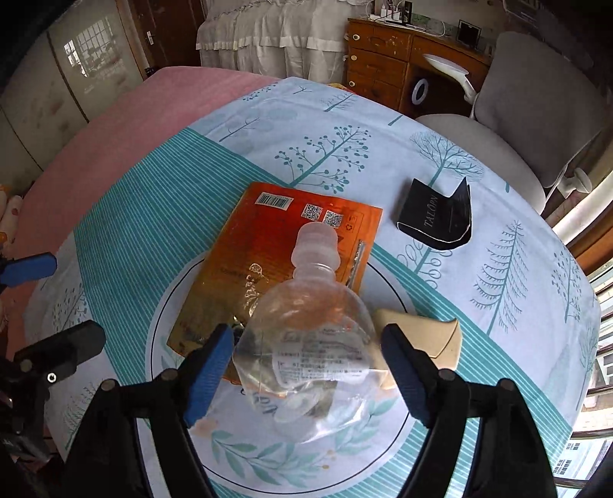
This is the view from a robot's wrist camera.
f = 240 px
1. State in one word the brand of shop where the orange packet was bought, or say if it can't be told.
Unknown
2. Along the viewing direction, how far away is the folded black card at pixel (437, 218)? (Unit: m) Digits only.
0.171
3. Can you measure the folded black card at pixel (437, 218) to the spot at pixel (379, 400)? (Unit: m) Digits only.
0.146
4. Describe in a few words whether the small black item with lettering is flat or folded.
folded, with an edge raised
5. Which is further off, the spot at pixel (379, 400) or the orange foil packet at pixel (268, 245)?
orange foil packet at pixel (268, 245)
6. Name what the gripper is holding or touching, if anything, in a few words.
a clear plastic bottle
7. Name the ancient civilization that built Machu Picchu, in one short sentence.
The Inca built Machu Picchu.
